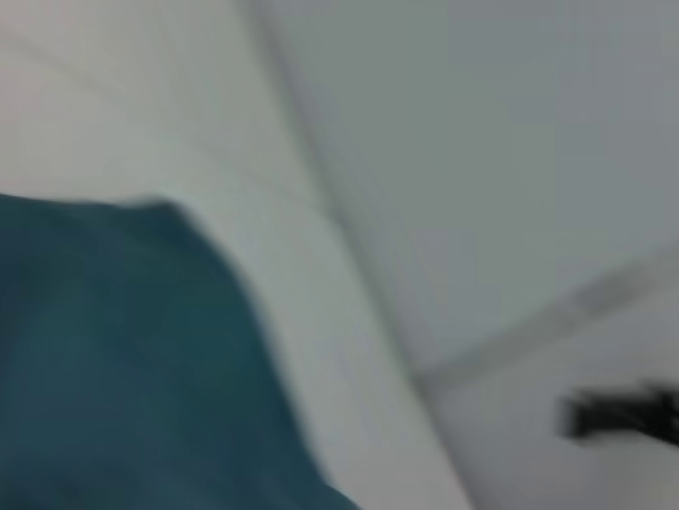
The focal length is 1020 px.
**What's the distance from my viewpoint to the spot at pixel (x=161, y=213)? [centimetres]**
~53.1 centimetres

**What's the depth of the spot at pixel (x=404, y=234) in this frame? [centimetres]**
~94.1 centimetres

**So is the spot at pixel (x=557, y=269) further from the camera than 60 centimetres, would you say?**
Yep

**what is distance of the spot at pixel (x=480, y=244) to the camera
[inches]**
~35.8 inches

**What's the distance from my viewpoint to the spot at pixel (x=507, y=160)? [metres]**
~0.911 metres

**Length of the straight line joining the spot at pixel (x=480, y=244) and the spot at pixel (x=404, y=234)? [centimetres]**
~7.3 centimetres

